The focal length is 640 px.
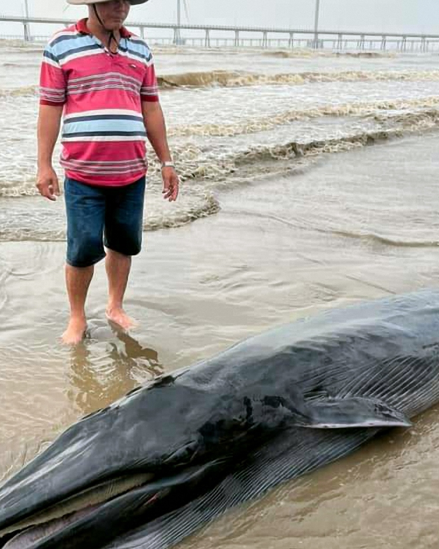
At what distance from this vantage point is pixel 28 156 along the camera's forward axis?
10.2 metres

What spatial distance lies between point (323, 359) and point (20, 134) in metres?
10.7

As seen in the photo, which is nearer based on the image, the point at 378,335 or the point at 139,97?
the point at 378,335

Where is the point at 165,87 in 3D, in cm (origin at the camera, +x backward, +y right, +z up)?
(-2267, -188, 652)

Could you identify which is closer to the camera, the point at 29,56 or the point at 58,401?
the point at 58,401

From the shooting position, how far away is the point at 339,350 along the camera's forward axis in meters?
3.15

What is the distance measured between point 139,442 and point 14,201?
233 inches

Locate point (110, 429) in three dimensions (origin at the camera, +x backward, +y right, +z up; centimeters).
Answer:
(-242, -41, -59)

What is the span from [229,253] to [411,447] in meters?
3.23

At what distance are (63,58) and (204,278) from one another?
6.98 feet

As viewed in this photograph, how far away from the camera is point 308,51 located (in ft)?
237

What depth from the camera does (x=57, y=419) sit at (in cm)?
331

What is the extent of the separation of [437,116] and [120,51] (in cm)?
1288

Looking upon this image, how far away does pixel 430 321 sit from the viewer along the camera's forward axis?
3.64 meters

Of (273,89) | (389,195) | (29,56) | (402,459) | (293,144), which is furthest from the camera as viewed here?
(29,56)

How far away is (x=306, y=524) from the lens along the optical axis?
2.55 meters

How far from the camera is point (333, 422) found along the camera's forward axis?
2814 mm

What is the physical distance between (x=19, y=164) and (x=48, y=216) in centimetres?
289

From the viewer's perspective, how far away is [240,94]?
67.4 ft

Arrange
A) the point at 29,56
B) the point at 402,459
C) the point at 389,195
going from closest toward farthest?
the point at 402,459 → the point at 389,195 → the point at 29,56

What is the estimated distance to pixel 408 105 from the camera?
57.8ft

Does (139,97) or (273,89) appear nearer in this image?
(139,97)

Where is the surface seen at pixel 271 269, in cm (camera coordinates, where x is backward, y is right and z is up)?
(-561, 46, 5)
